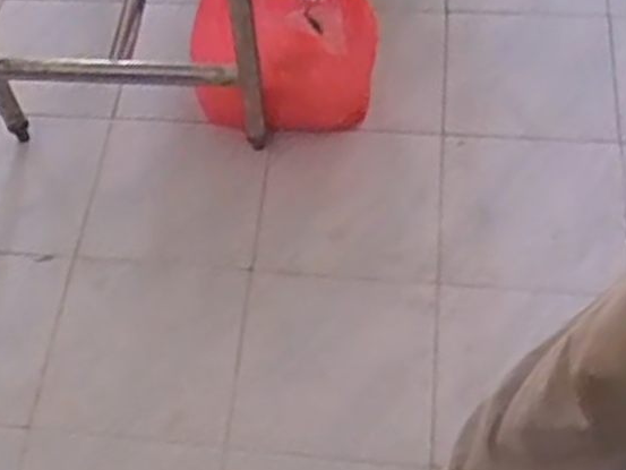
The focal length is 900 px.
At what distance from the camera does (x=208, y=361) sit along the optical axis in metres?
1.402

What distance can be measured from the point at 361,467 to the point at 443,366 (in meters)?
0.217

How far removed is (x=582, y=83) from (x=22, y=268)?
1.059m

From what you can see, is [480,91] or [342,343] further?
[480,91]

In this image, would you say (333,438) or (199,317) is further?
(199,317)

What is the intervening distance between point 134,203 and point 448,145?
0.565m

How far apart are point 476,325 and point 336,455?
0.317 m

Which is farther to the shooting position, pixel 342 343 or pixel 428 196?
pixel 428 196

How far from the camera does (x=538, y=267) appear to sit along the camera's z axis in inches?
58.46

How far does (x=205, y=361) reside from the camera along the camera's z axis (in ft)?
4.594

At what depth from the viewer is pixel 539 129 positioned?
1.656 meters

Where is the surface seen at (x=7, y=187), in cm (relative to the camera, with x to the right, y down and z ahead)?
(-54.3, -8.5, 158.0)

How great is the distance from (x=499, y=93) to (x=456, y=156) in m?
0.172

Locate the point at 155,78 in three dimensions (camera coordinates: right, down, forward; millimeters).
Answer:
(-257, -255, 1468)

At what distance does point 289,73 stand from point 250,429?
585mm

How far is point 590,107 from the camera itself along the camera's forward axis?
5.495ft

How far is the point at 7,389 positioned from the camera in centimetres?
143.6

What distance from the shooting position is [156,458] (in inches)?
51.70

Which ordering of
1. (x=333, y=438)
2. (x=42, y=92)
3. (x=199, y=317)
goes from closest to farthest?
1. (x=333, y=438)
2. (x=199, y=317)
3. (x=42, y=92)

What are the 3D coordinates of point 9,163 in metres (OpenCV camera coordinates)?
(-0.552, -0.130, 1.620)

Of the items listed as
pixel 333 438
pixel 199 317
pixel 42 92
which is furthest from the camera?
pixel 42 92

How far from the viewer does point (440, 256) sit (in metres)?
1.492

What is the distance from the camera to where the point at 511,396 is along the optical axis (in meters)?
1.048
